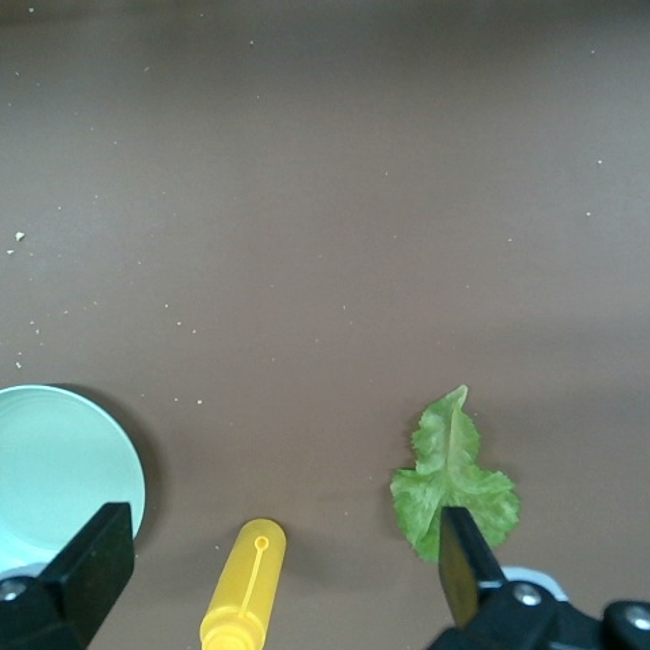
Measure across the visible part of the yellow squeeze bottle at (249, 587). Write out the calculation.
Real size ≈ 4.6 cm
Opposite edges: (218, 580), (275, 593)
Apparent size = √((275 - 218)² + (593 - 580)²) = 58 px
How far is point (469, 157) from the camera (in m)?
0.463
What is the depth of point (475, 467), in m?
0.479
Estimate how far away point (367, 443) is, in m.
0.497
